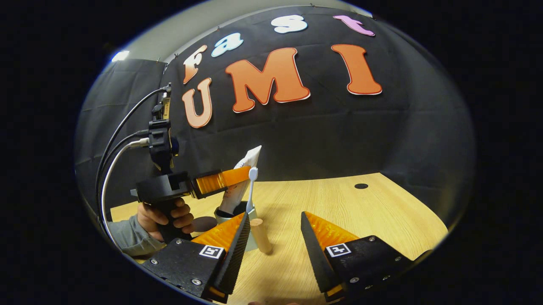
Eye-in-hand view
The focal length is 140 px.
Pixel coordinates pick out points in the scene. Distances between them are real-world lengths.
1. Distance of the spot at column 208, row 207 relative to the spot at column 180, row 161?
0.713 m.
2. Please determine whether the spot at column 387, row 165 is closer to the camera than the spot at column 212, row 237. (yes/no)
No.
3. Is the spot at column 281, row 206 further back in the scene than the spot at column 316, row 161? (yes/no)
No.
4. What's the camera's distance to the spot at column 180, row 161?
0.918 m.
